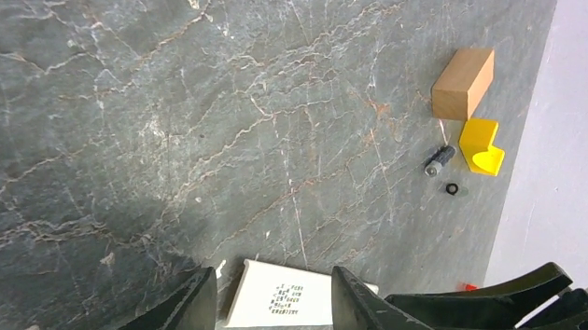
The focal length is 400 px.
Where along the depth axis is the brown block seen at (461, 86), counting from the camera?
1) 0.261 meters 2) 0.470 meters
1
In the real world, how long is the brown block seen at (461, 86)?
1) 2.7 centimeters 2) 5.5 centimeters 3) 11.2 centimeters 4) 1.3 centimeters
2
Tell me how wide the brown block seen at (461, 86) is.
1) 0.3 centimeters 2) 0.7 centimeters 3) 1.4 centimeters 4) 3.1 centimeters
4
